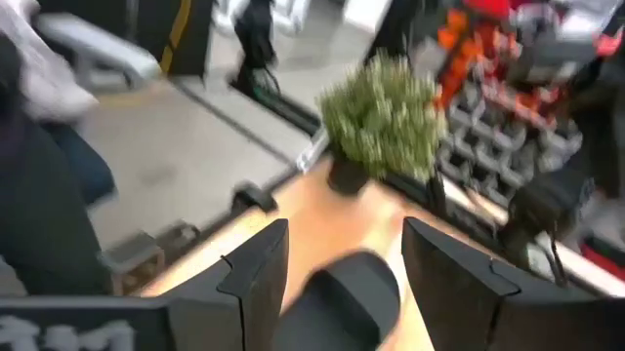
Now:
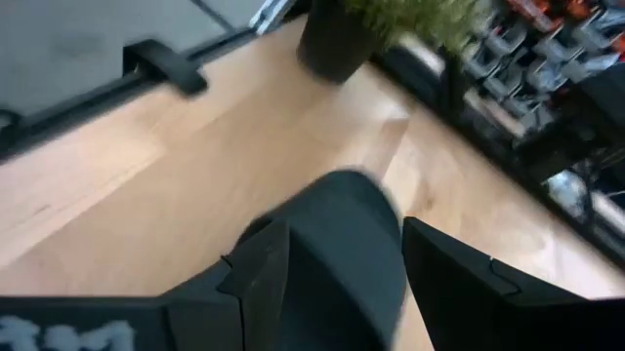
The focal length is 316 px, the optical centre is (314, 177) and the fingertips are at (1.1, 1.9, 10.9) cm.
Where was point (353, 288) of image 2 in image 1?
[364, 305]
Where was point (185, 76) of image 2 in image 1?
[265, 203]
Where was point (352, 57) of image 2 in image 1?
[361, 179]
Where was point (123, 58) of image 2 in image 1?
[233, 199]
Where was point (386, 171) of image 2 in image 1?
[391, 250]
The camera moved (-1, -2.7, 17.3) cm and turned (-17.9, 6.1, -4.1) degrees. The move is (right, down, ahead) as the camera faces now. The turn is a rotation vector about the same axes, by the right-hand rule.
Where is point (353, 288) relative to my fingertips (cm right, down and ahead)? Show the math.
In image 1: (364, 305)
Lens distortion: small
Without the rotation = (364, 305) rotated by (17.9, -6.1, 4.1) degrees = (322, 201)
Disparity in y = 201 − 288 = -87 px
Pixels from centre = 201 − 177 = 24 px
Depth = (focal length × move down − pixels from centre × move ahead) / disparity = (316 × (-2.7) − 24 × 17.3) / (-87) = (-853.2 − 415.2) / (-87) = -1268.4 / (-87) = 14.6 cm
Right of the camera = (x − centre x) × depth / focal length = (353 − 314) × 14.6 / 316 = 1.8 cm
Down from the camera = (y − centre y) × depth / focal length = (288 − 177) × 14.6 / 316 = 5.1 cm
From the fingertips = (right, down, depth) − fingertips = (1.8, 5.1, 14.6) − (1.1, 1.9, 10.9) = (0.7, 3.2, 3.7) cm
Would the fingertips close on that exact spot? no
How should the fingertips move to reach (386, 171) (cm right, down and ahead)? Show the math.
In image 1: (391, 250)
Lens distortion: small
Without the rotation = (391, 250) rotated by (17.9, -6.1, 4.1) degrees = (353, 153)
Disparity in x = 353 − 386 = -33 px
Pixels from centre = 353 − 314 = 39 px
Depth = (focal length × move right − pixels from centre × move ahead) / disparity = (316 × (-1) − 39 × 17.3) / (-33) = (-316 − 674.7) / (-33) = -990.7 / (-33) = 30.0 cm
Right of the camera = (x − centre x) × depth / focal length = (386 − 314) × 30.0 / 316 = 6.8 cm
Down from the camera = (y − centre y) × depth / focal length = (171 − 177) × 30.0 / 316 = -0.6 cm
From the fingertips = (right, down, depth) − fingertips = (6.8, -0.6, 30.0) − (1.1, 1.9, 10.9) = (5.7, -2.5, 19.1) cm
Would the fingertips close on that exact spot? no
